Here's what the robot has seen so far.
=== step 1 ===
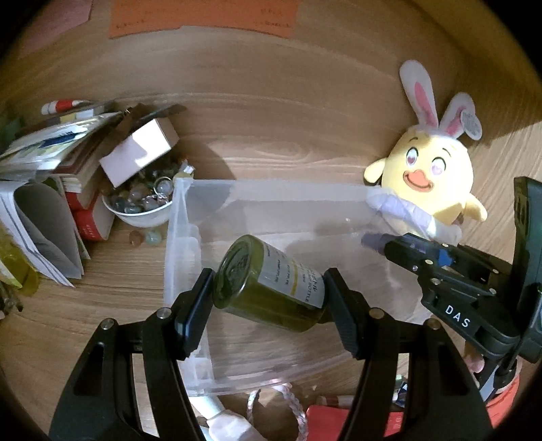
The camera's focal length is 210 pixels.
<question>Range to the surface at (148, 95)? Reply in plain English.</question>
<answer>Close to 17.4 cm.</answer>
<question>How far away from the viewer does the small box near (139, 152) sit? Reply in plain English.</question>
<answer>It's 15.4 cm away.</answer>
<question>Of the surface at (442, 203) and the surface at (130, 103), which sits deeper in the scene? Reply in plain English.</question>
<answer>Probably the surface at (442, 203).</answer>
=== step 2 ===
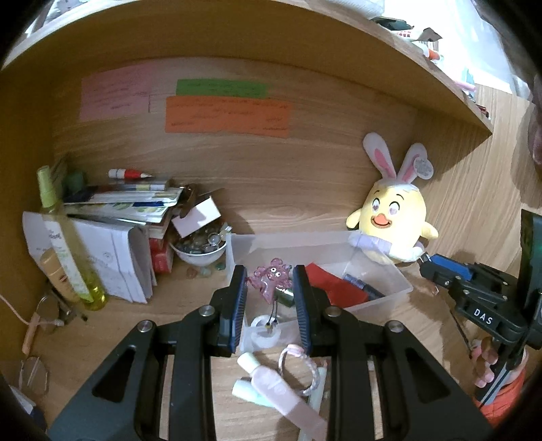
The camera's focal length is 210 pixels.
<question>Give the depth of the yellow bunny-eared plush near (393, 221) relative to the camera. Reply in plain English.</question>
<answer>35.0 cm or so.</answer>
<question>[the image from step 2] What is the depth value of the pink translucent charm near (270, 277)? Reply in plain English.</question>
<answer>Somewhere near 12.8 cm.</answer>
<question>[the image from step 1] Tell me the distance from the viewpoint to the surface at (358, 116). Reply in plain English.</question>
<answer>Depth: 25.8 cm.</answer>
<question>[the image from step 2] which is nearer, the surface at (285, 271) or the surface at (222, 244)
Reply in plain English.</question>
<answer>That would be the surface at (285, 271).</answer>
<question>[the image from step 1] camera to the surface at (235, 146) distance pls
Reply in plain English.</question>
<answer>Its depth is about 25.6 cm.</answer>
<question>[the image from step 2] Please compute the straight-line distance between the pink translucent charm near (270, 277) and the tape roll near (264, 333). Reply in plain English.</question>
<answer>The distance is about 10.5 cm.</answer>
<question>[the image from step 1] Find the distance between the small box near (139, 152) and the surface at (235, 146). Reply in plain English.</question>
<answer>Best guess: 13.0 cm.</answer>
